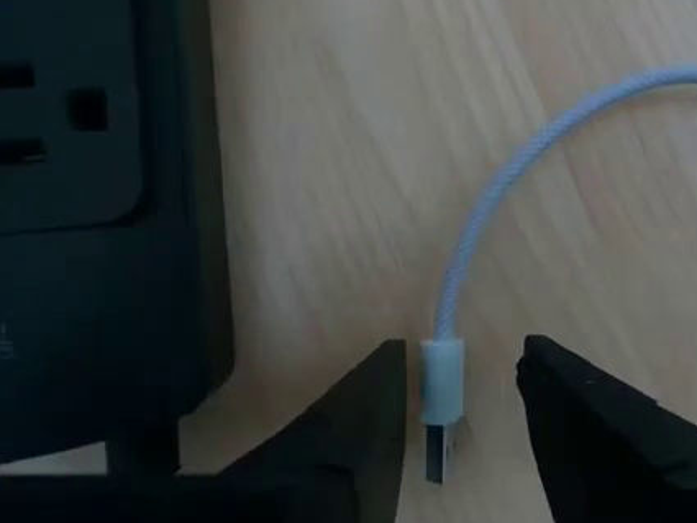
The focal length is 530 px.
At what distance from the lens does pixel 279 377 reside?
0.116 meters

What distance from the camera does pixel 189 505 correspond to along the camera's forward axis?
36 millimetres

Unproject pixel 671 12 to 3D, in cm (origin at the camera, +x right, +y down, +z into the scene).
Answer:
(7.2, -5.6, 11.0)

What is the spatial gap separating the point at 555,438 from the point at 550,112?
70mm

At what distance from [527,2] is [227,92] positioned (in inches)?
2.73

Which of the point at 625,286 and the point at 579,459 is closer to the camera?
the point at 579,459

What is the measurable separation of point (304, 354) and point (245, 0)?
79 millimetres

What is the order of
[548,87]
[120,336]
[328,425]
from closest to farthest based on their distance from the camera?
[328,425]
[120,336]
[548,87]

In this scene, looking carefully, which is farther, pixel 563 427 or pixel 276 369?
pixel 276 369

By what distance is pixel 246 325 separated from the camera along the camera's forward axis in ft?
0.382

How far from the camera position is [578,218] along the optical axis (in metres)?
0.111

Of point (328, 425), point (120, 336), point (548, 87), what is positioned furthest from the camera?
point (548, 87)

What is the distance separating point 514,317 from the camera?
0.364ft

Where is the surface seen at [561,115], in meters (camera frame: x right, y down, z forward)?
(0.047, -0.032, 0.112)

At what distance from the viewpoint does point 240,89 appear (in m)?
0.119

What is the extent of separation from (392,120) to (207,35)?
4.2cm

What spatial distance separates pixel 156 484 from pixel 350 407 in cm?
3.8

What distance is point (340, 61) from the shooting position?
117 millimetres

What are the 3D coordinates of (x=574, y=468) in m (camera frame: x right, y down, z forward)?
(0.032, 0.030, 0.072)

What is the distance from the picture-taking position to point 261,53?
0.119 m

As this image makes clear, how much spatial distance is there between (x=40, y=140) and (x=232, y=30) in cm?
4.9

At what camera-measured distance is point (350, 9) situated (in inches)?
4.62

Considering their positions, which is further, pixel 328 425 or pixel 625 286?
pixel 625 286
